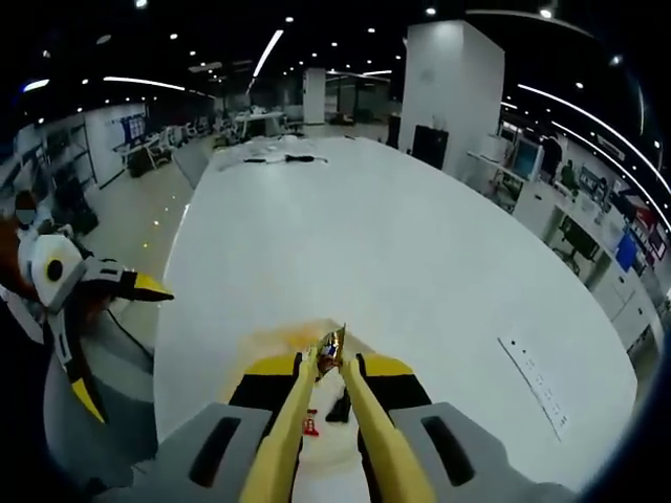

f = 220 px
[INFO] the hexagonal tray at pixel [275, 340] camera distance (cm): 28.8
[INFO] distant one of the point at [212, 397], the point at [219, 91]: point at [219, 91]
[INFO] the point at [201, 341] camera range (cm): 28.8
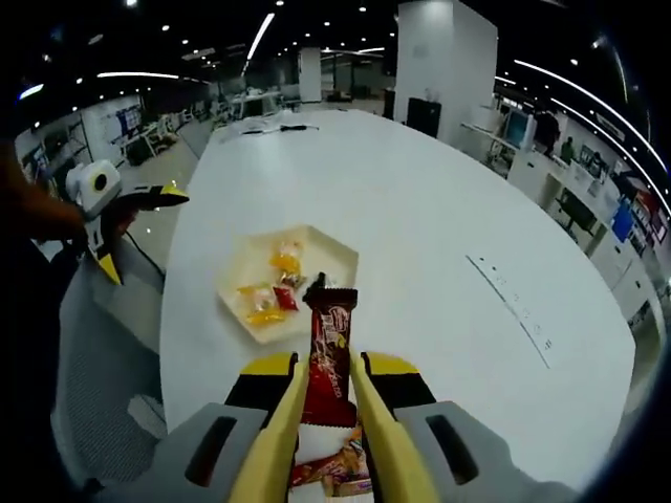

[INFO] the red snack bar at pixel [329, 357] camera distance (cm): 12.7
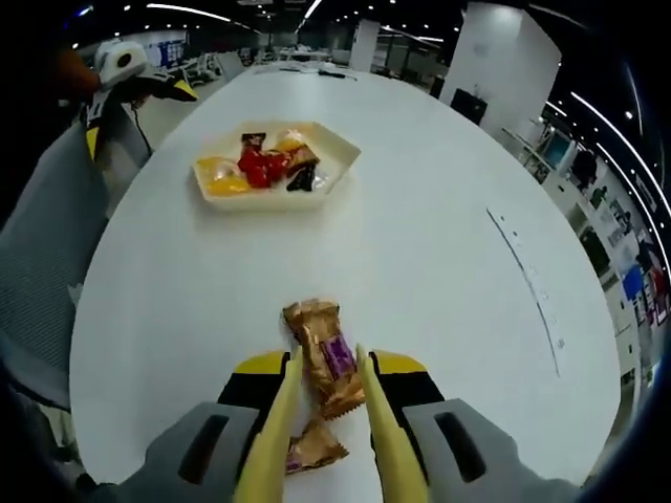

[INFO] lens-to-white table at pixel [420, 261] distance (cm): 21.4
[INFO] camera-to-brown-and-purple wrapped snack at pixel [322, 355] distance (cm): 13.3
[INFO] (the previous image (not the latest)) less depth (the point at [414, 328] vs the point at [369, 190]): point at [414, 328]
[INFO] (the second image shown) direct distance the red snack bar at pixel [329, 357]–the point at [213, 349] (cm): 22.2
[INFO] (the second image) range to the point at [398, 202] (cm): 51.1
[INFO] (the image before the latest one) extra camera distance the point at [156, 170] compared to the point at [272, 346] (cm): 299.7
